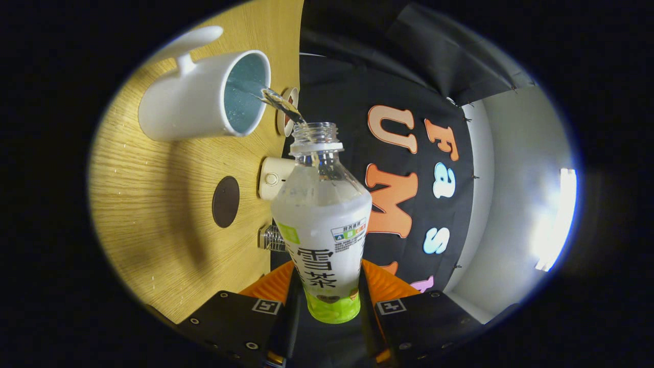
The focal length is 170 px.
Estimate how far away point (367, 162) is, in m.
0.722
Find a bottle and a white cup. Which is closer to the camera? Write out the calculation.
Bottle: pixel (323, 201), depth ≈ 7.9 cm
White cup: pixel (207, 106), depth ≈ 5.3 cm
Compare the depths: 5.3 < 7.9
Closer: white cup
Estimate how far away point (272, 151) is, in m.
0.500
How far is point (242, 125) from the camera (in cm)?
9.9
